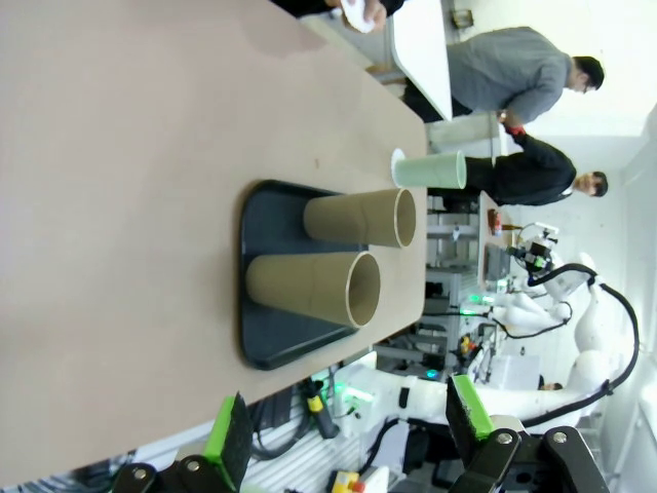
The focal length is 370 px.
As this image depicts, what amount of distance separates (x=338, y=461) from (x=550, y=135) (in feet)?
11.480

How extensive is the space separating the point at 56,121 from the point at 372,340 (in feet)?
2.333

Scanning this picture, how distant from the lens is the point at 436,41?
47.95 inches

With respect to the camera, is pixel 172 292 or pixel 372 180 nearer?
pixel 172 292

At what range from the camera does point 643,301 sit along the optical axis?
2820 mm

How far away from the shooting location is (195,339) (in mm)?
409

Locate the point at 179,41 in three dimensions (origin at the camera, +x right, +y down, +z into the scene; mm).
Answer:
(-173, -243, 358)

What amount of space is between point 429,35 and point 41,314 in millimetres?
1364

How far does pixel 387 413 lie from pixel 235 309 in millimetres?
630

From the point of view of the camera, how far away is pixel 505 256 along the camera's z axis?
227.1cm

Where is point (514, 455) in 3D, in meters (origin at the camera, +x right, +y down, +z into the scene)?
(0.053, 0.058, 0.086)

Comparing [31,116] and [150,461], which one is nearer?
[31,116]

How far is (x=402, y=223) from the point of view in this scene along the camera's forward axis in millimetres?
556

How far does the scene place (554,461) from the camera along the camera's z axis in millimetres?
80

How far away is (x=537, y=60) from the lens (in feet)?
4.263

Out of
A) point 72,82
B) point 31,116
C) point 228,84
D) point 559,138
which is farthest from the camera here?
point 559,138

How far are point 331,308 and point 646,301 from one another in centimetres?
397.3

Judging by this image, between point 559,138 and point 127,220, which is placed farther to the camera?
point 559,138

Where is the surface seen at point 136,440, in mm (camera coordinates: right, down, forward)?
(-210, 203, 331)

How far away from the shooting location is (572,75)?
1321mm

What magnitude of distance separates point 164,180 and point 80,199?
99 millimetres

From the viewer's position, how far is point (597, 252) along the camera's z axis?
3592 millimetres

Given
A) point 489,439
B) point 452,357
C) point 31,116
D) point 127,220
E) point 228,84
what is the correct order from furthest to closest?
point 452,357 → point 228,84 → point 127,220 → point 31,116 → point 489,439
